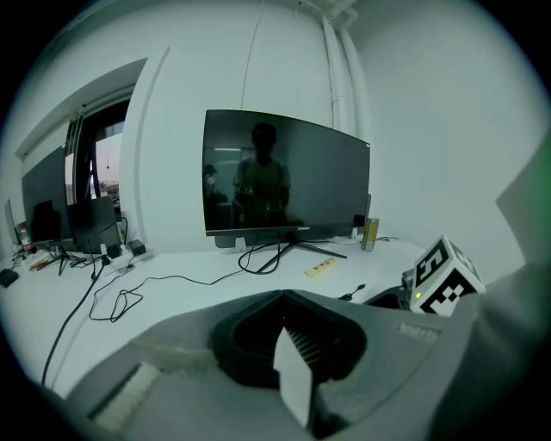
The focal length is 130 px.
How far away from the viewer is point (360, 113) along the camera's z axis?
0.59 metres

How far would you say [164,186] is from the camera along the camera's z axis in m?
0.43

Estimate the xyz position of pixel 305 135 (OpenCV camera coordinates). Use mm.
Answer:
(84, -270, 358)

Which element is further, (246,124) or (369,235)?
(369,235)

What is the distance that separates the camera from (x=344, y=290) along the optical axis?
0.922 feet

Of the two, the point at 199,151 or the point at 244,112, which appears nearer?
the point at 244,112

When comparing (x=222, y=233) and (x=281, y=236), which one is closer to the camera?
(x=222, y=233)

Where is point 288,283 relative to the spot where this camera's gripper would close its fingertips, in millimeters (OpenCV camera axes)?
(19, 106, 204)

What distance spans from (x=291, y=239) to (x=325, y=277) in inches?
8.46

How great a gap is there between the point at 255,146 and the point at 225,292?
38.4cm

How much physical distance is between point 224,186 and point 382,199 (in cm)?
95.6

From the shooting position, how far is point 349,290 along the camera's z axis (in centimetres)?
27.9

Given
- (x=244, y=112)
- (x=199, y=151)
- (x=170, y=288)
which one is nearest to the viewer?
(x=170, y=288)

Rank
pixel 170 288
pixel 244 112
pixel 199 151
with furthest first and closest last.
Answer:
pixel 199 151, pixel 244 112, pixel 170 288

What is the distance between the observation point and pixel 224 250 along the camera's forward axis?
0.48m

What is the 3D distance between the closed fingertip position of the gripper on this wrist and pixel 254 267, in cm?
29.4

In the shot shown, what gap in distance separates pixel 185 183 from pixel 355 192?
689mm

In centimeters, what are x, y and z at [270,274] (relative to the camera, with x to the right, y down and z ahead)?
(-2.1, 14.9, 35.2)

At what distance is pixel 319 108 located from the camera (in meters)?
0.56

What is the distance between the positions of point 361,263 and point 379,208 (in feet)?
2.02

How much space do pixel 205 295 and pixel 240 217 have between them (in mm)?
221

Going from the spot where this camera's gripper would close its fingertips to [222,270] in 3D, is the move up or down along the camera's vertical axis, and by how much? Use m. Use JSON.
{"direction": "down", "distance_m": 0.091}

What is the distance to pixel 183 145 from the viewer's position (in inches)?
16.68

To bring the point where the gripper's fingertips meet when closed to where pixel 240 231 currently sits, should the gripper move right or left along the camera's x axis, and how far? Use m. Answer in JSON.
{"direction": "left", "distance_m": 0.119}

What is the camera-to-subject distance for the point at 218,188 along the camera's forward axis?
327mm

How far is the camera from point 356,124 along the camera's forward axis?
2.112ft

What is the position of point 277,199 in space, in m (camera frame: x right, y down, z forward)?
(-0.002, -0.067, 0.382)
